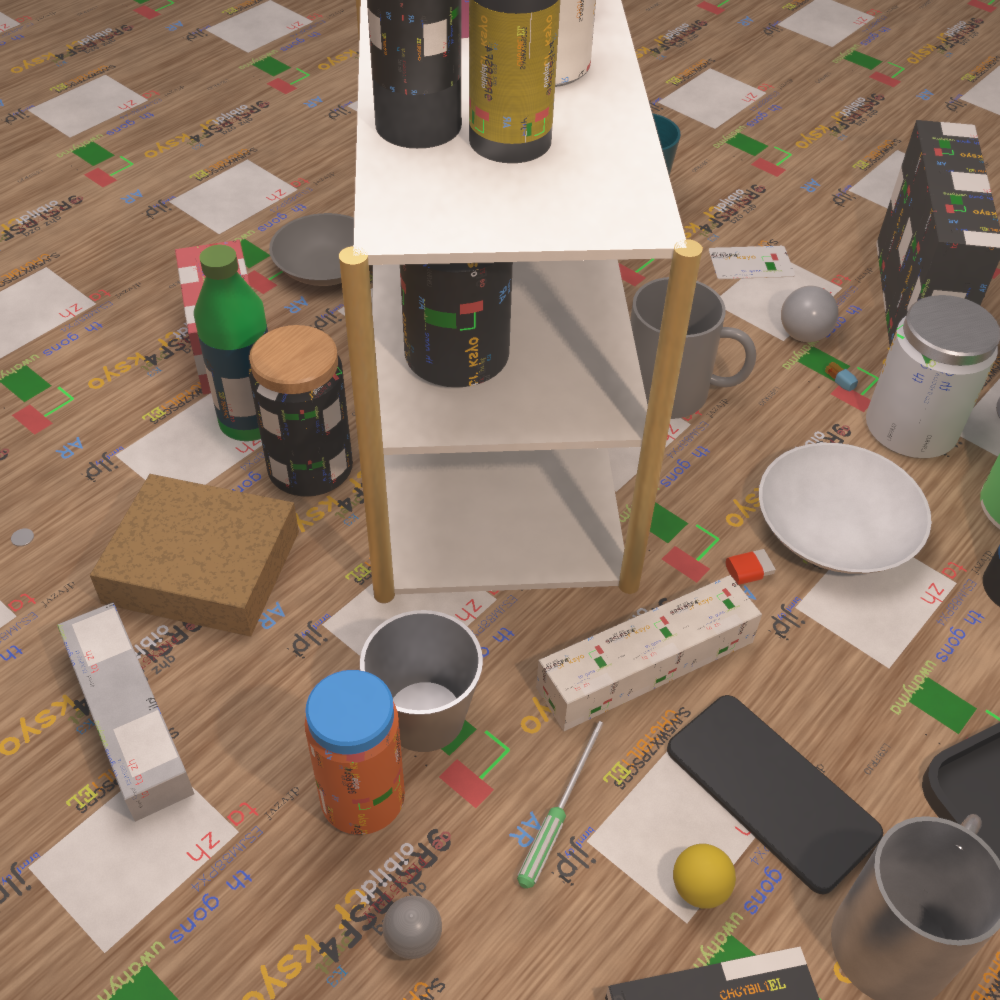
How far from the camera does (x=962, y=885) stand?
0.764 metres

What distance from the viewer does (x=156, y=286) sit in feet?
4.060

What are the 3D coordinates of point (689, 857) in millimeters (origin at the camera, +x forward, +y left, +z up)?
(798, -129, -244)

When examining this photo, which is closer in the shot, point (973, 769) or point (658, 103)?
point (973, 769)

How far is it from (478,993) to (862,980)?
0.830ft

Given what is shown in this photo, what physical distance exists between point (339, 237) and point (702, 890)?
31.61 inches

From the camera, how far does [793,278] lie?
49.97 inches

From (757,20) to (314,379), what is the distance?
103.7 centimetres

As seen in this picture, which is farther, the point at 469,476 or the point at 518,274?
the point at 469,476

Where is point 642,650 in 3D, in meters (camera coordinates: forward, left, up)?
(0.902, -0.110, -0.116)

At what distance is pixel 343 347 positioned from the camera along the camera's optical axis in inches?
46.52

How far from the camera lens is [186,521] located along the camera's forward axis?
977 mm

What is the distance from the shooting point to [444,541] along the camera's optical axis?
101.2 cm

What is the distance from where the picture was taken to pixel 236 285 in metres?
0.982

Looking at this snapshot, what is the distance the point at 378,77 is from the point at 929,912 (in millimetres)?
679

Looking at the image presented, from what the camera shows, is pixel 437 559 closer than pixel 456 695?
No

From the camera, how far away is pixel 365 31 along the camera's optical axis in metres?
0.894
